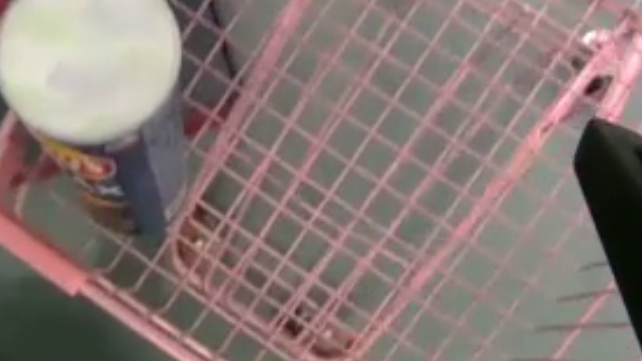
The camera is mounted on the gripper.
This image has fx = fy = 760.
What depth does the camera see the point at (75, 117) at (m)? about 0.258 m
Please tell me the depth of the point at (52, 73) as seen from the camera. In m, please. about 0.257 m
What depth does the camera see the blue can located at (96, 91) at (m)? about 0.259 m
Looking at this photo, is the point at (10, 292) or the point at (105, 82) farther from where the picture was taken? the point at (10, 292)
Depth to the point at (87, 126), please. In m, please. about 0.258 m
